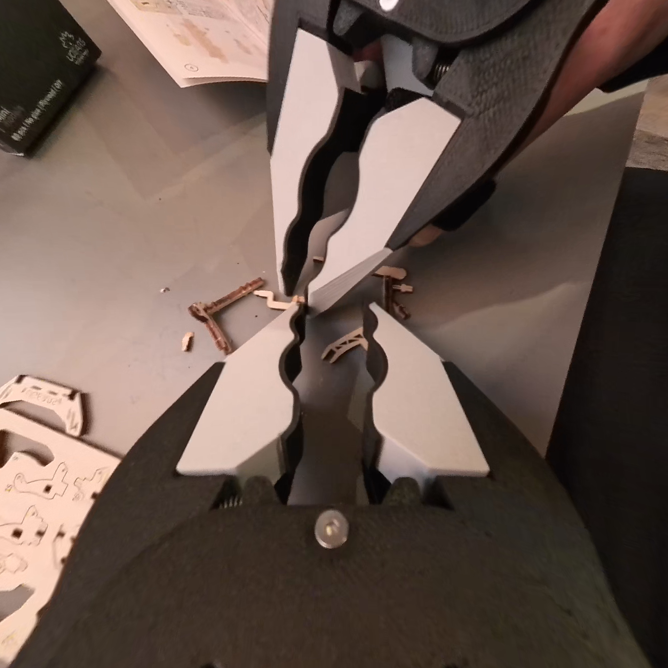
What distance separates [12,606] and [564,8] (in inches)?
11.33

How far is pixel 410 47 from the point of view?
0.089 m

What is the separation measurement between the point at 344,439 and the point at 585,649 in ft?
0.355

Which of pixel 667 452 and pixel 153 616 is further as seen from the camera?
pixel 667 452

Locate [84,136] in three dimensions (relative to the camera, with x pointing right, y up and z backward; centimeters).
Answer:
(-17.0, 13.4, -19.0)

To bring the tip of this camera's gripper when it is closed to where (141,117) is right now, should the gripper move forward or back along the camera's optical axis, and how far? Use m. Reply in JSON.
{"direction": "forward", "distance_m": 0.040}

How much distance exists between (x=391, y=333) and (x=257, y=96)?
0.198 metres

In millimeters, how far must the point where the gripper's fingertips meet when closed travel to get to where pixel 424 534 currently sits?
116

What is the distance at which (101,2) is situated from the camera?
21.8 cm

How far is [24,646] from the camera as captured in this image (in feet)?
0.133

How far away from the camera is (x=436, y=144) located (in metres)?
0.080

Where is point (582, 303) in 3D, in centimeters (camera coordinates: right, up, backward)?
(13.4, 1.6, -15.0)

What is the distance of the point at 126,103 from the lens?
0.195 meters

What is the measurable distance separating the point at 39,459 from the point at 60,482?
0.020 m

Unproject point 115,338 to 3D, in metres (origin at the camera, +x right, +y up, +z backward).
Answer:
(-0.123, -0.003, -0.158)

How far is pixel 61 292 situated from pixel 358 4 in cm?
20.1

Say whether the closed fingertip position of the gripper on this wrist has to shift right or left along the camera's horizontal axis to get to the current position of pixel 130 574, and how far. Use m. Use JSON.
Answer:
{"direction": "left", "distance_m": 0.032}

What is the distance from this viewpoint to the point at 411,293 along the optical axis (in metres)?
0.156

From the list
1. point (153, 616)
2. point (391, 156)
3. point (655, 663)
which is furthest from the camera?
point (655, 663)

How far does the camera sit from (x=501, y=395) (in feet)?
0.467

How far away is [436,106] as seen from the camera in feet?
0.253

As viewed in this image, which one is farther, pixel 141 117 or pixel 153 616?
pixel 141 117

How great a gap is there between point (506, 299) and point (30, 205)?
29.7 cm

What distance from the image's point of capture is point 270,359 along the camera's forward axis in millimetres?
94

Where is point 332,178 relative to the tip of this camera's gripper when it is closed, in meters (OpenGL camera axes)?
(-0.001, 0.057, 0.021)

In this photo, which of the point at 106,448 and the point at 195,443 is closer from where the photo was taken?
the point at 195,443

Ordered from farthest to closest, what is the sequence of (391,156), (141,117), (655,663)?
(141,117) > (655,663) > (391,156)
